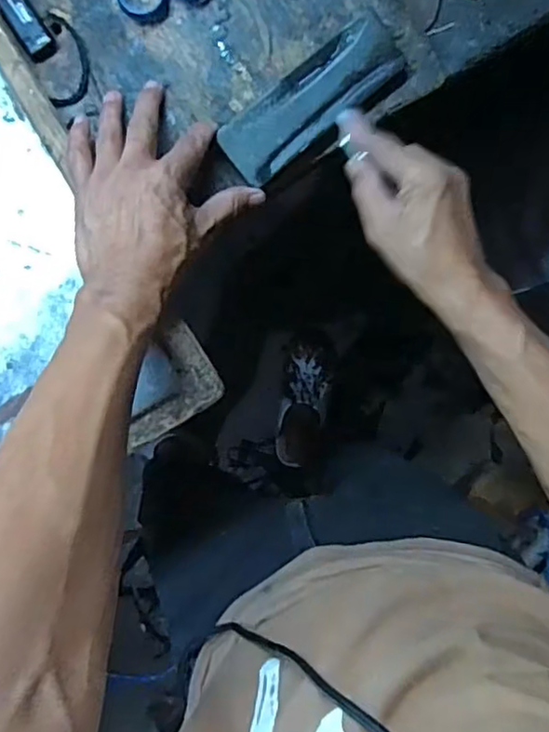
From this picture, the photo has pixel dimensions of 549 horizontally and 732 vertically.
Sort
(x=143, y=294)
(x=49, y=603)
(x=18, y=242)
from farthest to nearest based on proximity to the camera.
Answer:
(x=18, y=242), (x=143, y=294), (x=49, y=603)

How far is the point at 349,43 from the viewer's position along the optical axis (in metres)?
0.455

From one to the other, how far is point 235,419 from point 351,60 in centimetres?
98.7

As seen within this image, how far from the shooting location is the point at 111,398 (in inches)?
13.19

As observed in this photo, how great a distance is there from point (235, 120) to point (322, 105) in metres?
0.066

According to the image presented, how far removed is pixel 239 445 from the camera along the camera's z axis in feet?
4.490

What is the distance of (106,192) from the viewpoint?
41.5cm

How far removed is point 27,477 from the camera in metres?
0.292

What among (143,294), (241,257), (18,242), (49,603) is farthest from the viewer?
(241,257)

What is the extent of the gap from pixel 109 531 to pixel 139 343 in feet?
0.358

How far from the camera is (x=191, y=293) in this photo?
1.321 meters

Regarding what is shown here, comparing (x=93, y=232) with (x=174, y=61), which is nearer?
(x=93, y=232)

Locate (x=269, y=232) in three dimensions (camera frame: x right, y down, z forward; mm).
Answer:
(-10, -276, 1291)

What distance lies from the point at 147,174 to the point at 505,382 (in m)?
0.270

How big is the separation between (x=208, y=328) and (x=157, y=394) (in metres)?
0.904

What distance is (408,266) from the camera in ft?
1.375

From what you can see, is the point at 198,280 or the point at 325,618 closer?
the point at 325,618

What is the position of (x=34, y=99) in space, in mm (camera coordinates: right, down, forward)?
(-169, -189, 439)

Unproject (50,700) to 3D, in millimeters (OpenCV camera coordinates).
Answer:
(-83, 124, 244)

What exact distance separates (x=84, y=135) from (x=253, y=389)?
95.3 cm

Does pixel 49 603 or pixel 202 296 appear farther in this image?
pixel 202 296

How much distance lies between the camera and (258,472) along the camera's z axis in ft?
4.475

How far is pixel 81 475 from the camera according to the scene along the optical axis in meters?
0.300
